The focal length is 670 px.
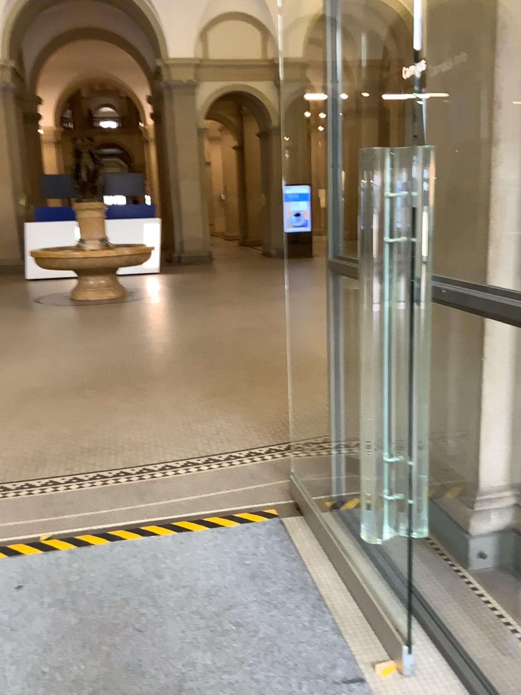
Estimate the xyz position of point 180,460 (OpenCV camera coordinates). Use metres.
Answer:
(-0.45, 0.64, 3.78)

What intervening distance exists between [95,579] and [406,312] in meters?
1.59

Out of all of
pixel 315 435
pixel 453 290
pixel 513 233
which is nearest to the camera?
pixel 453 290

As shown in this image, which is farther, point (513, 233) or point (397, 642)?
point (513, 233)

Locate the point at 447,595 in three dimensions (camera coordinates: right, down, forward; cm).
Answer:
(67, 89, 241)

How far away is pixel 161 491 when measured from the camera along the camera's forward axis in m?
3.39

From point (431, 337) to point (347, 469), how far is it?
1011 mm

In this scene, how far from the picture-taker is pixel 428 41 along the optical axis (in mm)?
2704

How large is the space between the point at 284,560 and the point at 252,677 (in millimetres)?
682

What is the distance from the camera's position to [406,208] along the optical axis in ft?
6.07

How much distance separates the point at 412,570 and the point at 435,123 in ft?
5.75

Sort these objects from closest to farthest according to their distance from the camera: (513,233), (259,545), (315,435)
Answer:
1. (513,233)
2. (259,545)
3. (315,435)

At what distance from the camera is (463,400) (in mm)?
2715

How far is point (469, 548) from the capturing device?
260cm

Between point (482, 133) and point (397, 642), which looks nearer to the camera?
point (397, 642)

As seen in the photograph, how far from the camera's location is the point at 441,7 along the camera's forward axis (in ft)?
8.53

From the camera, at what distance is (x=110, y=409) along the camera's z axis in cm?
472

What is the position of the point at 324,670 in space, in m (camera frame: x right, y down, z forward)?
(0.20, 0.98, 2.03)

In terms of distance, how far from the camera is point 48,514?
125 inches

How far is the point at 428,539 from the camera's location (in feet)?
9.00

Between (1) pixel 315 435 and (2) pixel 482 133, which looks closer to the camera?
(2) pixel 482 133

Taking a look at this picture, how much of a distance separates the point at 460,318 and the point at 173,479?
1.73 meters

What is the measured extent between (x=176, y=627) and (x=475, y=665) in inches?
38.3
